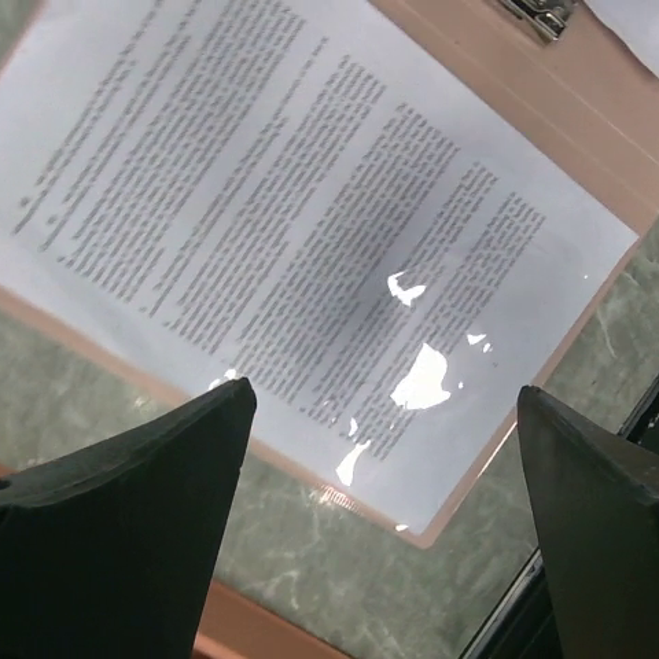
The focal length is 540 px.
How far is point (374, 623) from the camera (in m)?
0.31
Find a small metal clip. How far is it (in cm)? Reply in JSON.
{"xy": [537, 19], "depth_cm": 27.3}
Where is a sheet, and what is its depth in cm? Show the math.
Position in the image: (235, 188)
Endpoints: (25, 40), (530, 379)
Apparent size = √((530 - 25)² + (379 - 40)²) = 608 px
True size ≈ 29.7 cm
Distance from the camera = focal length · true size / apparent size = 540 · 29.7 / 608 = 26.4 cm
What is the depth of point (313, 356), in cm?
28.3
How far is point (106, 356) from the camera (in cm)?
26.7
